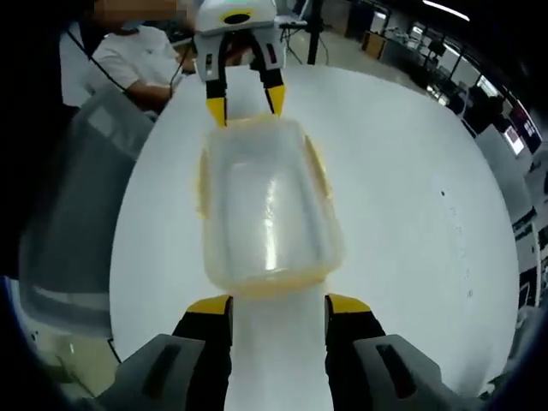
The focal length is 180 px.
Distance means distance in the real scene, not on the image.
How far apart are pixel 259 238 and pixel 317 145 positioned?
0.568ft

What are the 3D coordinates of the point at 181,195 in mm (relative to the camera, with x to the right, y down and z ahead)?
(-133, -21, 231)

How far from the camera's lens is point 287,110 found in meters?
0.31

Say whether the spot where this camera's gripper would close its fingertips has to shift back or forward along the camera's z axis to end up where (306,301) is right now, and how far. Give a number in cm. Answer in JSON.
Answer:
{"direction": "forward", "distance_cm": 5.4}

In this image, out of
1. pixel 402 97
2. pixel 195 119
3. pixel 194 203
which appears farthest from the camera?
pixel 402 97

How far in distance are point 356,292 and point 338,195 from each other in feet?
0.42

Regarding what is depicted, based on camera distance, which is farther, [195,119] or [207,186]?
[195,119]

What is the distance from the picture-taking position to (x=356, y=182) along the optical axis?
0.24 meters

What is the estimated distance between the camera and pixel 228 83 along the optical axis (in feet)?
1.20

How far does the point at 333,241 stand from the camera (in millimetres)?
209

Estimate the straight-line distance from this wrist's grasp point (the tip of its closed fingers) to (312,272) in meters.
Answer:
0.07

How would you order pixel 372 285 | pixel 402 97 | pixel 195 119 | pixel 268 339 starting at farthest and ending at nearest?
pixel 402 97 > pixel 195 119 > pixel 372 285 > pixel 268 339

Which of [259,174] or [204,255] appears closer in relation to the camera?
[204,255]

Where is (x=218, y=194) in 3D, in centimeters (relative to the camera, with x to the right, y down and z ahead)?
(-7.7, -2.1, 23.1)

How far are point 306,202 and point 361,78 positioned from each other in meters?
0.53

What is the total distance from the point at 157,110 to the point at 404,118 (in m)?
0.83

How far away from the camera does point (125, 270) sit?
182 mm

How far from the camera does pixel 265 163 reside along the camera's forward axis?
0.25 meters

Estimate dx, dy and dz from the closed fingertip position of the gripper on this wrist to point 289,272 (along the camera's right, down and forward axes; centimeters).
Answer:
(0.3, 1.4, 6.7)

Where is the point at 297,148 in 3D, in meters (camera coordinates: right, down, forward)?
(0.032, -0.095, 0.266)

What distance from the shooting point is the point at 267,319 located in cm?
17.3

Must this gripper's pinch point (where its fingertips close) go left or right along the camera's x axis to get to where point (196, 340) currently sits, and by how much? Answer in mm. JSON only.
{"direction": "left", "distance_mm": 45}

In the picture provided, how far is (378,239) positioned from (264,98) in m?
0.34

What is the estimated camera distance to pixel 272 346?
0.526 ft

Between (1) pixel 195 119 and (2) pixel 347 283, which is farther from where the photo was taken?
(1) pixel 195 119

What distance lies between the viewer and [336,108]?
0.33 meters

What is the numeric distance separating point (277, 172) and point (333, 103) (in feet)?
0.77
